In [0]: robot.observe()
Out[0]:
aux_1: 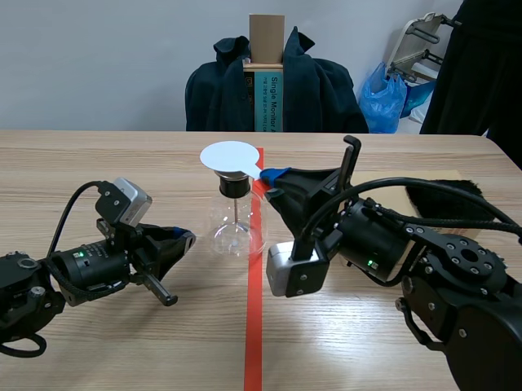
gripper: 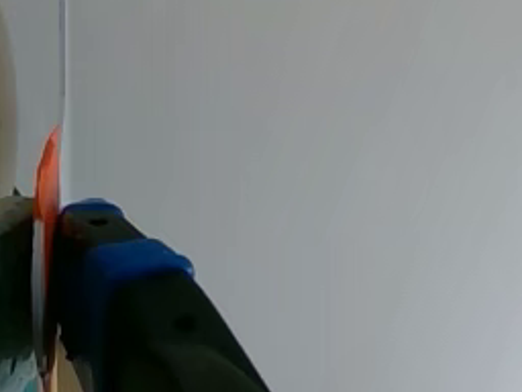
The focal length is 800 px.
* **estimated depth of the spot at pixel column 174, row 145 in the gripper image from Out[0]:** 0.76 meters
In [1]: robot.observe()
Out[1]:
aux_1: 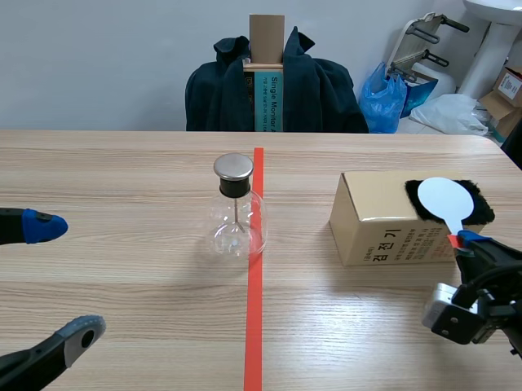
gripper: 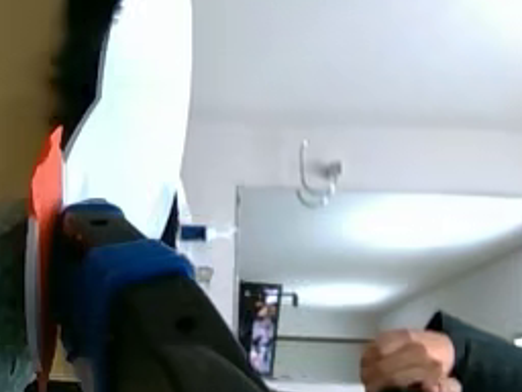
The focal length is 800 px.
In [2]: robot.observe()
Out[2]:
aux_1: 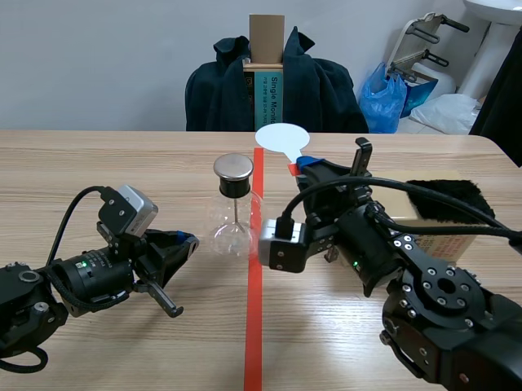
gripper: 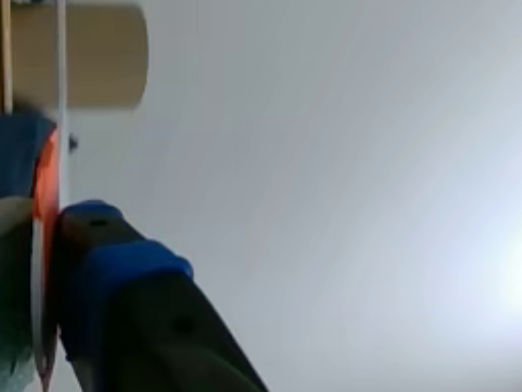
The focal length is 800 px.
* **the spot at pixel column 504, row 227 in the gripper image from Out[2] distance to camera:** 1.55 meters
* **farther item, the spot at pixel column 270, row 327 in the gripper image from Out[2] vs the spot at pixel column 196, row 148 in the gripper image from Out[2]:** the spot at pixel column 270, row 327 in the gripper image from Out[2]
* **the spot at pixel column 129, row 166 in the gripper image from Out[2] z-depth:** 1.32 meters
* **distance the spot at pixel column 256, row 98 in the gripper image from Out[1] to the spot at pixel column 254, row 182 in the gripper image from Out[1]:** 0.29 meters
